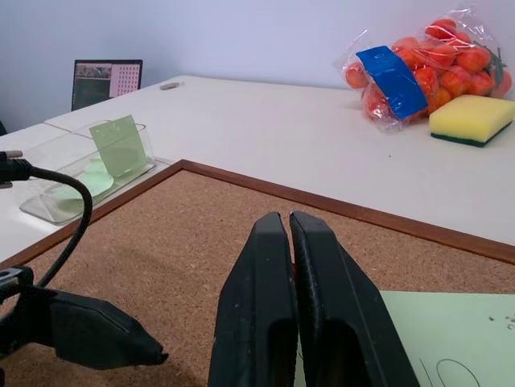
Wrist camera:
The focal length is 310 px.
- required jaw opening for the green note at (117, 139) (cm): 4.9
